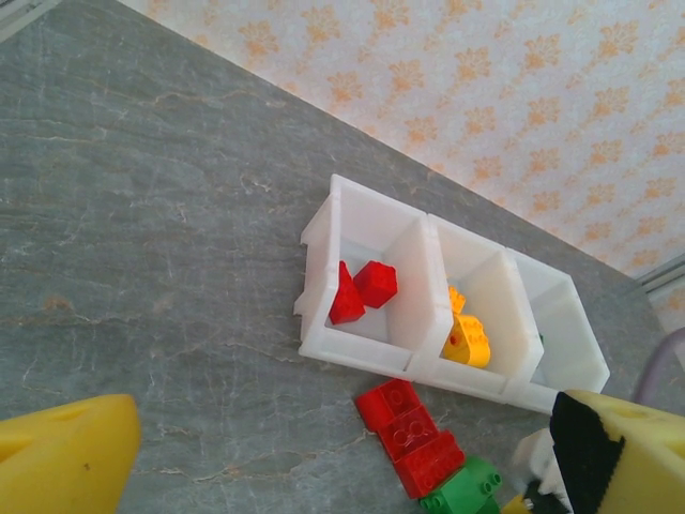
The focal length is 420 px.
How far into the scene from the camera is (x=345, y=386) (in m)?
0.39

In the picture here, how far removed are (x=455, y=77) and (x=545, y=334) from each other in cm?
39.1

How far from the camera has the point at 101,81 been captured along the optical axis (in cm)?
45.8

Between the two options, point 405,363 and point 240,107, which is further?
point 240,107

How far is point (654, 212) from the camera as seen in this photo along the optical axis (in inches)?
30.69

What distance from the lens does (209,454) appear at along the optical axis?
1.003ft

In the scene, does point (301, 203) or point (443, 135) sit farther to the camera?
point (443, 135)

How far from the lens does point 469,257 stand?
0.52m

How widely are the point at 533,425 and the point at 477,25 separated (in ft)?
1.70

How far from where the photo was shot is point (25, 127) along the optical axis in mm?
381

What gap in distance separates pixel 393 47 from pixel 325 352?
0.46m

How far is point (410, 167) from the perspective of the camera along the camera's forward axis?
0.68 m

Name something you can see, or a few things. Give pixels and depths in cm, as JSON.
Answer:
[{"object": "tray", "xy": [364, 353], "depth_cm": 37.7}, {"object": "loose red bricks", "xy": [412, 434], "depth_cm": 37.2}]

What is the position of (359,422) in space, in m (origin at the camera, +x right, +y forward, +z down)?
(0.020, 0.379, 0.148)

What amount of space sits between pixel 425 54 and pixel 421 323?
16.11 inches

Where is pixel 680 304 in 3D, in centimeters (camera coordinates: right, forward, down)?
(69.6, 84.6, 9.4)

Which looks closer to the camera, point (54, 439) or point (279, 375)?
point (54, 439)

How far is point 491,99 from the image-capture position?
2.108 ft
